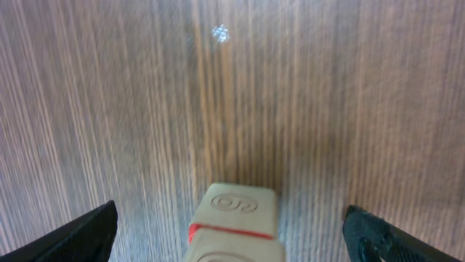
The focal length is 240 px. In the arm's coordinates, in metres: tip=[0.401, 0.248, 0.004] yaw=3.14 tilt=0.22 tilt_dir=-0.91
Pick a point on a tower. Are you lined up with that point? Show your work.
Tower: pixel (232, 207)
Going straight down, the gripper lands at: (229, 217)
Error right in the image: about 0.002 m
Error up in the image: about 0.007 m
Image right, in the arm's axes = (cos(yaw), sin(yaw)) = (cos(3.14), sin(3.14)) = (-1.000, 0.002)
Image up, in the arm's axes = (-sin(yaw), cos(yaw)) = (-0.002, -1.000)
Move = error right * image right + error up * image up = 0.002 * (-1.000, 0.002) + 0.007 * (-0.002, -1.000) = (-0.002, -0.007) m
Goal = tip + move = (0.401, 0.248) + (-0.002, -0.007) = (0.399, 0.241) m
Length of the move = sqrt((-0.002)^2 + (-0.007)^2) = 0.007 m
Lined up (within 0.02 m)? 0.007 < 0.02, so yes
